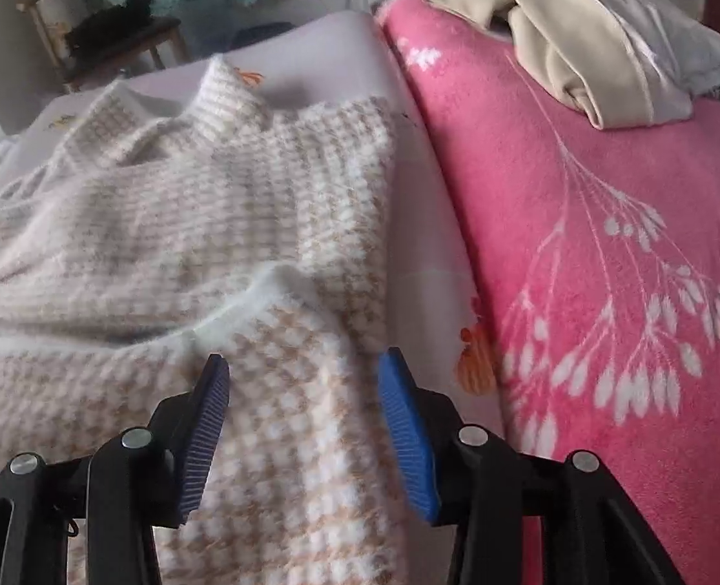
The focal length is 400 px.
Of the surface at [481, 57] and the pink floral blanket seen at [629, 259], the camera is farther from the surface at [481, 57].
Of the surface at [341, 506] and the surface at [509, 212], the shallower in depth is the surface at [341, 506].
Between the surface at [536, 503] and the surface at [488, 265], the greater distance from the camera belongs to the surface at [488, 265].
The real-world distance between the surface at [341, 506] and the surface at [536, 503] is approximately 8.9 cm.
